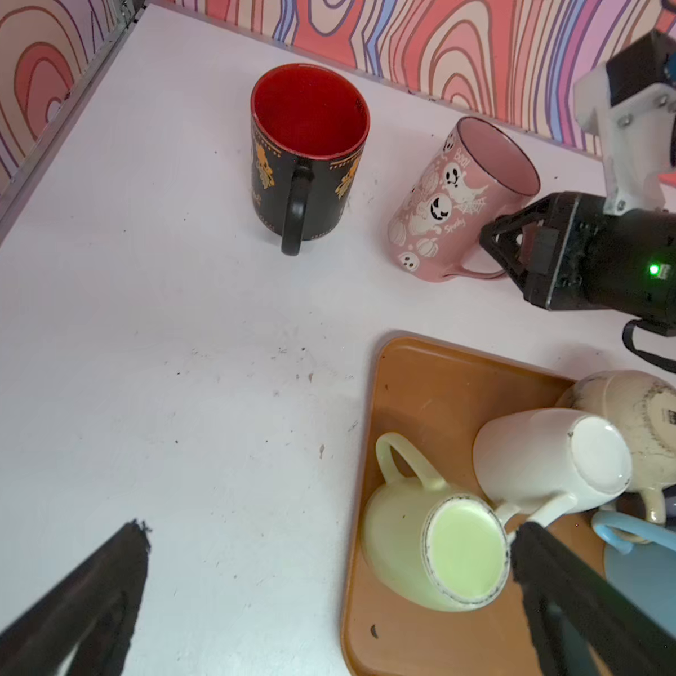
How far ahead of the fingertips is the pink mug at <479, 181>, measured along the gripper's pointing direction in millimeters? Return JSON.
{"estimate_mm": 252}
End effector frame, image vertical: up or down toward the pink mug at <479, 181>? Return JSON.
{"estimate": "up"}
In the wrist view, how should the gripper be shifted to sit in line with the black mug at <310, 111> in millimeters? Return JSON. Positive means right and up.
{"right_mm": -18, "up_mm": 102}
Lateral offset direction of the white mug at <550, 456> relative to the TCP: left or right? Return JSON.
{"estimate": "right"}
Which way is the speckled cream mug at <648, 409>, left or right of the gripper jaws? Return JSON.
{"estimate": "right"}
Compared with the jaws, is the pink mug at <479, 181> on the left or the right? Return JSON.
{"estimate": "right"}
